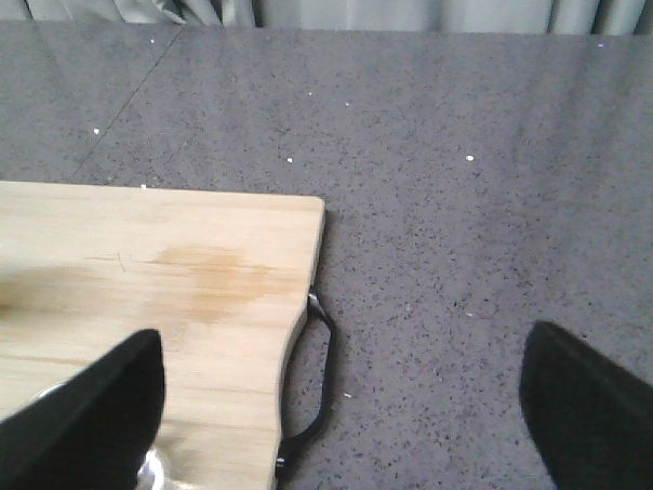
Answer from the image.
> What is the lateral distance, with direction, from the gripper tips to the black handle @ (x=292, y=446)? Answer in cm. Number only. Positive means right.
-2.8
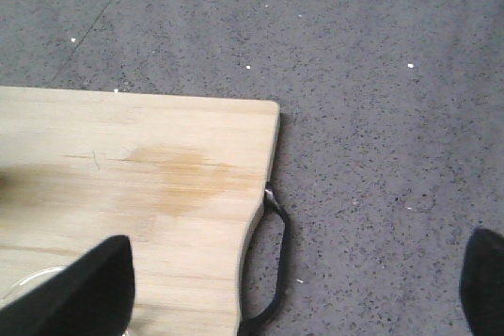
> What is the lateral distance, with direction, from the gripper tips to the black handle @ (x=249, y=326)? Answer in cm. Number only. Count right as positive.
-2.9
